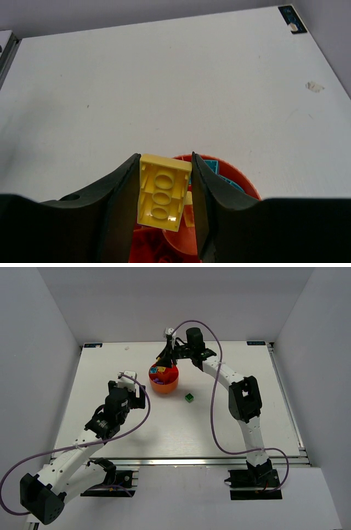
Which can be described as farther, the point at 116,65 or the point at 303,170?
the point at 116,65

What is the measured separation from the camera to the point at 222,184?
92mm

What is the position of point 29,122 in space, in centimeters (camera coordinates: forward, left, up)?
(41.9, 28.7, 2.4)

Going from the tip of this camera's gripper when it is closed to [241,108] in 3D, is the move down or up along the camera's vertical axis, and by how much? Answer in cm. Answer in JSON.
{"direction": "up", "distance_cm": 6.4}

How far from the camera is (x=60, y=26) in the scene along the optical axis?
1.870ft

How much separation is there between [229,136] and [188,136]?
71mm

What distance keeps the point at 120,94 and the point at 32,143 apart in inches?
7.36

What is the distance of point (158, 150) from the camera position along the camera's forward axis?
1.203 ft

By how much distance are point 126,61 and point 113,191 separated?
1.467ft

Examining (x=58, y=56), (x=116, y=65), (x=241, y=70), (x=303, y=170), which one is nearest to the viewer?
(x=303, y=170)

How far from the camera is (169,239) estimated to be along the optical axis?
0.193 metres

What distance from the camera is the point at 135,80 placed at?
0.451 m

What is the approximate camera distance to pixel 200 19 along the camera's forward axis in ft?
1.757

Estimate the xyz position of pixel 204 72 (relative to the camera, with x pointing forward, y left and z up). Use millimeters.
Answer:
(446, -59, 129)

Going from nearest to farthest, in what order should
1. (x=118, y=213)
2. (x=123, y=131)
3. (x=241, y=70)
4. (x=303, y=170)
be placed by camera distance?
(x=118, y=213) < (x=303, y=170) < (x=123, y=131) < (x=241, y=70)

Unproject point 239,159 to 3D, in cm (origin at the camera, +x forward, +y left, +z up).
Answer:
(34.7, -10.4, -4.0)

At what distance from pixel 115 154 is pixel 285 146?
28.7 centimetres

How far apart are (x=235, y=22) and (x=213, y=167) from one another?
42.4cm

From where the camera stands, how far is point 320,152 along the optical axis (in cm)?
34.1

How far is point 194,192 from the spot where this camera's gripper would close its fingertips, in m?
0.042

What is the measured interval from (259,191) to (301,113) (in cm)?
16.8

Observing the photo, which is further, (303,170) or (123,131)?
(123,131)

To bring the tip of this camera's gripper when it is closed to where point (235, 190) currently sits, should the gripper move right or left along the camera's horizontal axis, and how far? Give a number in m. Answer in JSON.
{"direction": "right", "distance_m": 0.031}

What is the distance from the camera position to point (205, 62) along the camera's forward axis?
1.510 feet

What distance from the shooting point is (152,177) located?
132 millimetres

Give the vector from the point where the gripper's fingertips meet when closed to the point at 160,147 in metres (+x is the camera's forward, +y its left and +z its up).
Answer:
(0.220, 0.021, -0.005)

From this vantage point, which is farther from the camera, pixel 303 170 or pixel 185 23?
pixel 185 23
